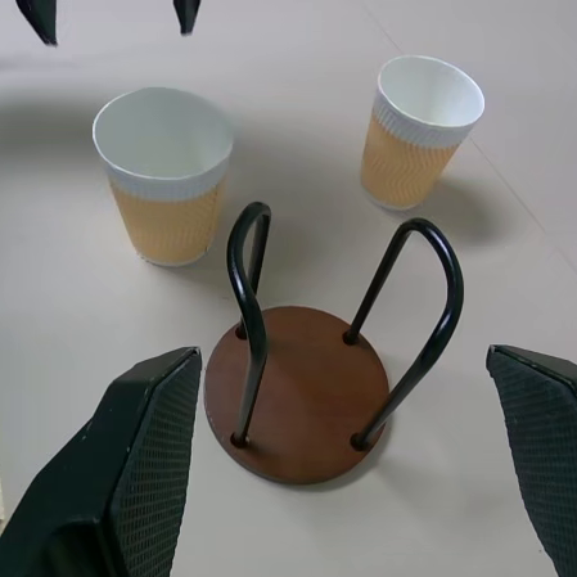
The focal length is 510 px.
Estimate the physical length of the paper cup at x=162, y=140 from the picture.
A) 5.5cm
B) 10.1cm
B) 10.1cm
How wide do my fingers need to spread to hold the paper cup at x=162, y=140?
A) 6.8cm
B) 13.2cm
A) 6.8cm
